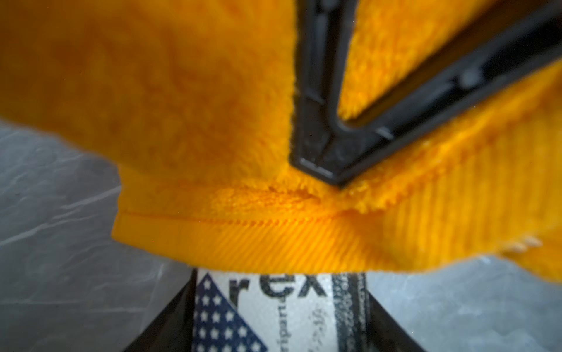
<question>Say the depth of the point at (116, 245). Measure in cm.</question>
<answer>10.0cm</answer>
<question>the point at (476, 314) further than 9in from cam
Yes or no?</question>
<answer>no</answer>
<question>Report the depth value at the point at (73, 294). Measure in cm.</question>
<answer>9.7cm</answer>
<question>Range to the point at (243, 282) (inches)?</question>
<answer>2.6in</answer>
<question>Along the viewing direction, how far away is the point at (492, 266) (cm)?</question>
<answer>10.4cm</answer>
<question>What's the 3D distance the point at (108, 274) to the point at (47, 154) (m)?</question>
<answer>0.070m</answer>
